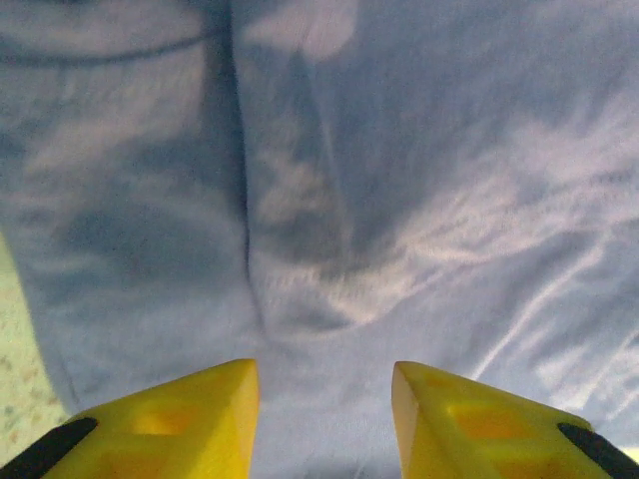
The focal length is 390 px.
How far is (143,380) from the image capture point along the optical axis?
4.74 inches

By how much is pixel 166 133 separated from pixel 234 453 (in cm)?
7.3

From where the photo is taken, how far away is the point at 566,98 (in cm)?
11.9

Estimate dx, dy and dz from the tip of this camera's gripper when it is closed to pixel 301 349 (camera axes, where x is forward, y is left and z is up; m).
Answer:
(0.038, 0.007, -0.003)

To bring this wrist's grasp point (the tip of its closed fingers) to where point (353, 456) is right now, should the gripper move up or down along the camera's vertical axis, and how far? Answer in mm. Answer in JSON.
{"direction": "down", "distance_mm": 55}

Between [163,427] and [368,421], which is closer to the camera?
[163,427]

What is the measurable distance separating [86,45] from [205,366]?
0.307 feet

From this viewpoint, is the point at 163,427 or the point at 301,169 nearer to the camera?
the point at 163,427

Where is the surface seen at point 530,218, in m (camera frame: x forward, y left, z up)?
(0.133, -0.073, 0.007)

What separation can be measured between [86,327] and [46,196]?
1.53 inches

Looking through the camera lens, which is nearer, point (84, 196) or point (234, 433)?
point (234, 433)

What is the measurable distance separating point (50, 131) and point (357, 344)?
109 millimetres

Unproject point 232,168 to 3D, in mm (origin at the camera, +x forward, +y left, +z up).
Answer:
(103, 23, 19)

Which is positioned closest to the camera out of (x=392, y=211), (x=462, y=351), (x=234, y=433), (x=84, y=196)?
(x=234, y=433)

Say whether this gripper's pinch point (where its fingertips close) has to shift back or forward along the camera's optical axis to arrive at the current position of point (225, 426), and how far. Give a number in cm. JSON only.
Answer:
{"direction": "back", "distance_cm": 2.8}

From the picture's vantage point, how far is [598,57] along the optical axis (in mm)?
116

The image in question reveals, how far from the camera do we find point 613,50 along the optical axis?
0.383 feet

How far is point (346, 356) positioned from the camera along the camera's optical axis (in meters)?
0.14

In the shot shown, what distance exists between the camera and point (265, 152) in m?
0.10

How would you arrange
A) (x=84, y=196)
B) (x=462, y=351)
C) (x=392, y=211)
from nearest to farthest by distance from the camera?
(x=84, y=196), (x=392, y=211), (x=462, y=351)

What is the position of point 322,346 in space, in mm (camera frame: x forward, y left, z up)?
(133, -1, -37)

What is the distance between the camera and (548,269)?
14.5cm

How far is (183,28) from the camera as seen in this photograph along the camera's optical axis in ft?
0.29

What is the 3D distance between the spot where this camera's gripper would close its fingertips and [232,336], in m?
0.04

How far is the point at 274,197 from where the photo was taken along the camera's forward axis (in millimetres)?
108

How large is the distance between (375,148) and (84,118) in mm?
74

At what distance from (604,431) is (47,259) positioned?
10.17 inches
